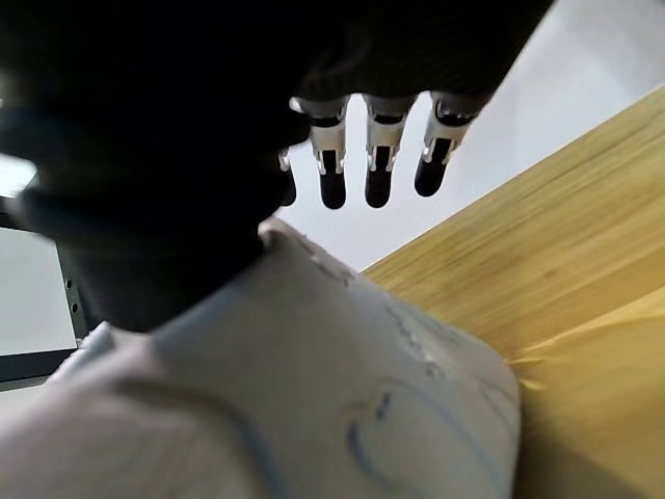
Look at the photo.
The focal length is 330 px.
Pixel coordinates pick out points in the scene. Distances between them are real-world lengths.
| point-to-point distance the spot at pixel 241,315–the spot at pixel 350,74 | 2 inches |
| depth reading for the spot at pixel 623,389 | 5 inches |
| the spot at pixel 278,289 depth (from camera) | 3 inches |
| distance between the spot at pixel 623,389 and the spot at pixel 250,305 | 6 inches |
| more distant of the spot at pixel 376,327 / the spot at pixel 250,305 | the spot at pixel 376,327 |
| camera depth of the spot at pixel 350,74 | 3 inches |
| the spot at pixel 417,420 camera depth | 3 inches |
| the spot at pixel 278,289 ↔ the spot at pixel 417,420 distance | 2 inches |
